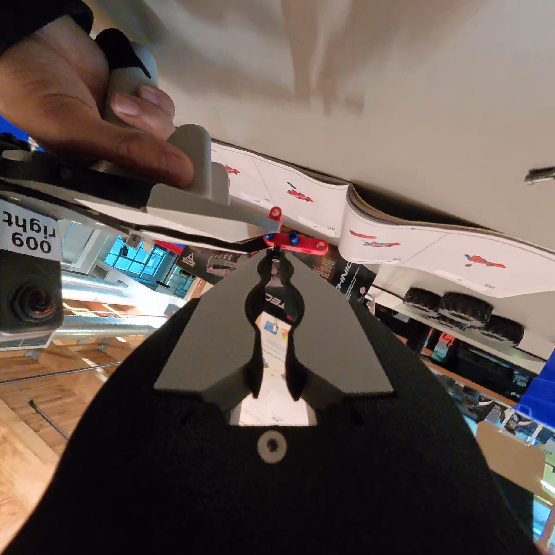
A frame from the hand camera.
Estimate the true distance between the surface at column 115, row 22 and the surface at column 54, row 104. Answer: About 9.4 cm.
Work out how far the surface at column 115, row 22 is from the camera's viewpoint. Answer: About 15.7 cm.
i need the depth for the surface at column 363, row 250 Answer: About 25.8 cm.
In this picture, how far from the camera is the surface at column 324, row 165? Answer: About 19.8 cm.
